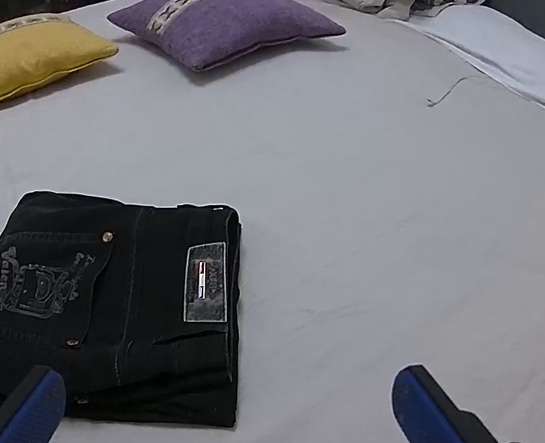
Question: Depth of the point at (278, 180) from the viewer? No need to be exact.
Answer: The depth at the point at (278, 180) is 20 inches.

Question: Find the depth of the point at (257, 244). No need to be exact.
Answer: From the lens, the point at (257, 244) is about 17 inches away.

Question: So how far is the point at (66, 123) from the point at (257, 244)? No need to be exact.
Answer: From the point at (66, 123) to the point at (257, 244) it is 16 inches.

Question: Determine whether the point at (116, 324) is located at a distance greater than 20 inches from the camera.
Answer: no

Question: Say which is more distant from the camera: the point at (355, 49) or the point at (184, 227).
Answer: Of the point at (355, 49) and the point at (184, 227), the camera is farther from the point at (355, 49).

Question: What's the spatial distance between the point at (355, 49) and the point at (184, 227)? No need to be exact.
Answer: The actual distance between the point at (355, 49) and the point at (184, 227) is close to 28 inches.

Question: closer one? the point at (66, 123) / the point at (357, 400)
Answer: Weighing the point at (66, 123) against the point at (357, 400) for camera distance, the nearer is the point at (357, 400).

